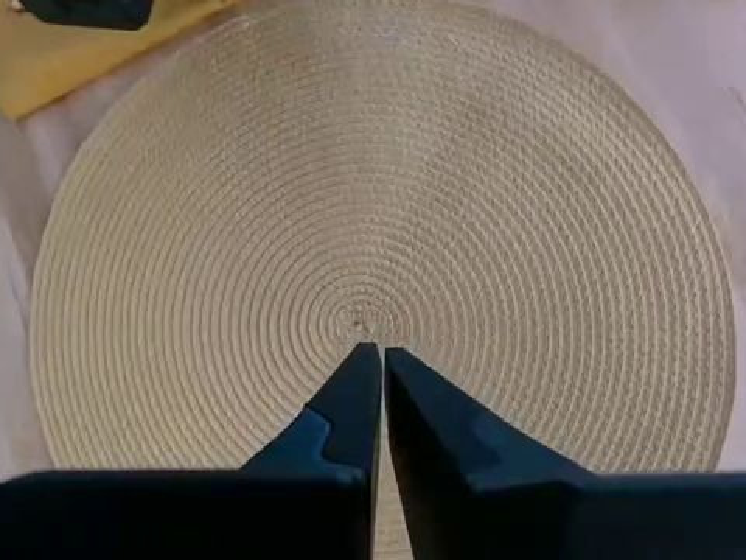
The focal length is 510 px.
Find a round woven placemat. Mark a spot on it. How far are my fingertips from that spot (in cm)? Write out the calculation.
Where the fingertips would meet: pixel (384, 367), depth ~ 10.9 cm
Round woven placemat: pixel (383, 234), depth ~ 27.0 cm
Forward = object depth - fingertip depth = 27.0 - 10.9 = 16.1 cm
Right of the fingertips ~ 1.5 cm
Down from the fingertips ~ -4.4 cm
Distance = sqrt(forward**2 + right**2 + down**2) = sqrt(16.1**2 + 1.5**2 + (-4.4)**2) = 16.8 cm
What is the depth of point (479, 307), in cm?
26.3
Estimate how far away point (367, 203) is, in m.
0.272
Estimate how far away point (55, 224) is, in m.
0.291
